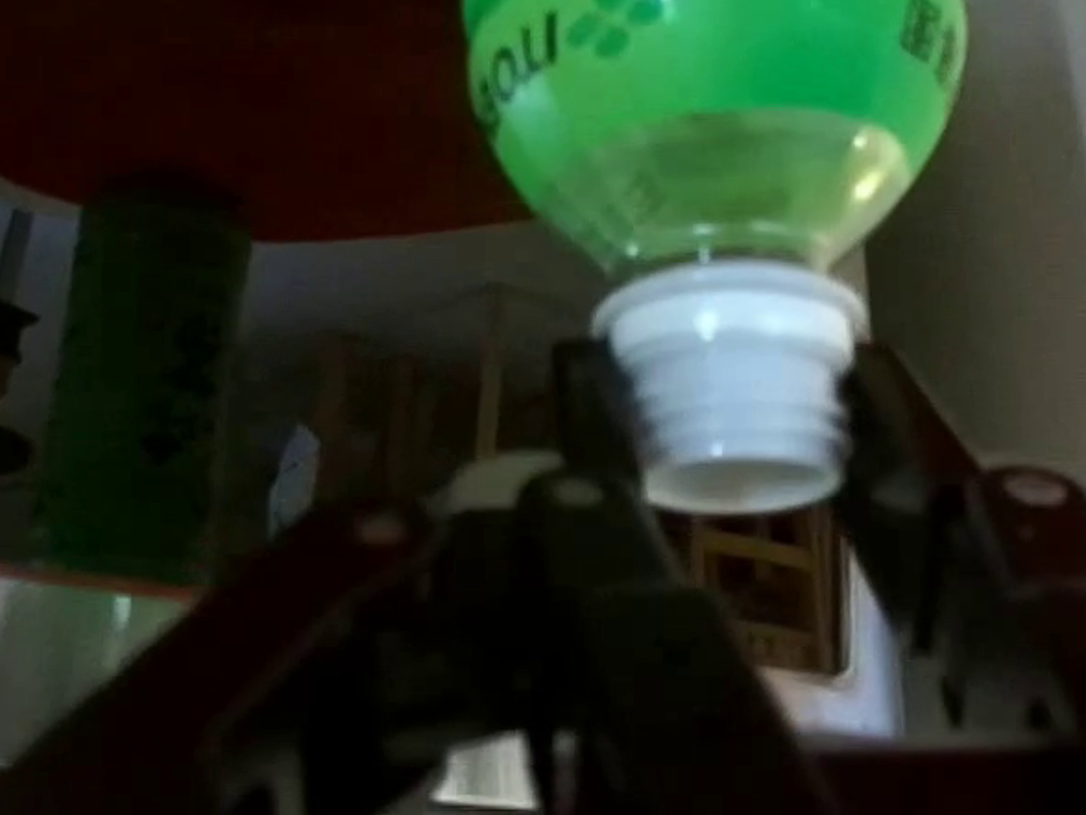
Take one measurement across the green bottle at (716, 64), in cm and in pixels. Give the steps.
Actual size ≈ 6.1 cm
Opposite edges: (466, 64), (963, 64)
Size in pixels = 963 - 466 = 497 px
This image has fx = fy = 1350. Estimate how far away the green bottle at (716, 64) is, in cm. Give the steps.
Distance from the camera = focal length · actual size / size in pixels = 1350 · 6.1 / 497 = 16.6 cm
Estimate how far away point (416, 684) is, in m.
0.118
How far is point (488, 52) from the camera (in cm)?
17.1
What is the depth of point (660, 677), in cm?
9.4
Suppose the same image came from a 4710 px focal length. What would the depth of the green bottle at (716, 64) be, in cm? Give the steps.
Distance from the camera = focal length · actual size / size in pixels = 4710 · 6.1 / 497 = 57.8 cm
